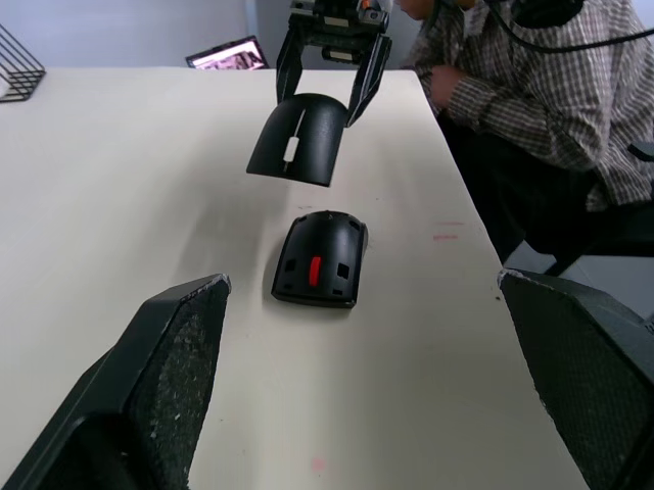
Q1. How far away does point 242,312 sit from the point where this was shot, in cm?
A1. 27.1

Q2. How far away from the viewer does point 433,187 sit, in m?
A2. 0.393

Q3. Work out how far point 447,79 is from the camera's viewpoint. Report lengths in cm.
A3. 81.3

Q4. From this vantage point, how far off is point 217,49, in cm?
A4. 107.0

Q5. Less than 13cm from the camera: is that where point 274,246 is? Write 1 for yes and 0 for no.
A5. 0

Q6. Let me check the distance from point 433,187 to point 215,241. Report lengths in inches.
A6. 8.4

